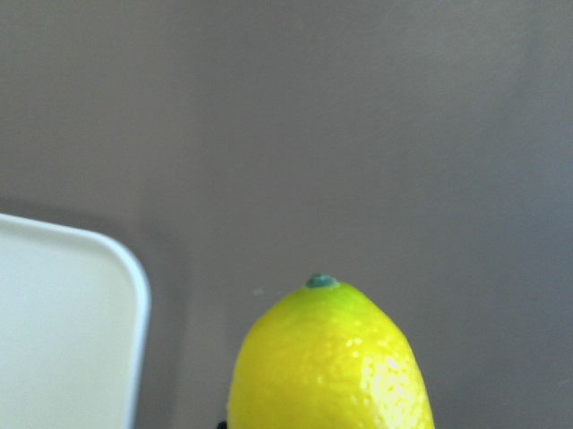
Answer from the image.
depth from camera for point (282, 188)
Use millimetres. Reply in plain English.
It's roughly 204 mm from the lens.

Under 300 mm from the camera, point (68, 104)?
yep

Tell me the distance between point (392, 397) and point (282, 188). Use millimetres. Reply in plain English.
I get 119 mm.

Need depth of point (426, 381) from the camera. Use millimetres. Reply in plain English.
The depth is 191 mm.

Point (554, 80) further away than point (392, 397)?
yep

What's the distance to point (129, 354) from the camera position, in millimetres? Reply in plain English.
I'd say 207 mm.

